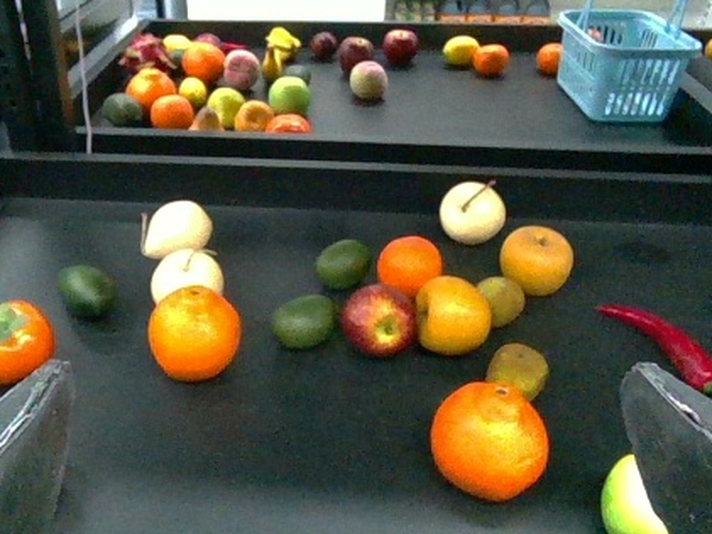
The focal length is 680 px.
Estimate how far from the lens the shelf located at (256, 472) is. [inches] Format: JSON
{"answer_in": 24.4}
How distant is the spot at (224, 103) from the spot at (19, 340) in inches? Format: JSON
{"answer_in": 29.4}
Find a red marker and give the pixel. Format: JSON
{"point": null}
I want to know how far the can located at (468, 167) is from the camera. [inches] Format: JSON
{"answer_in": null}
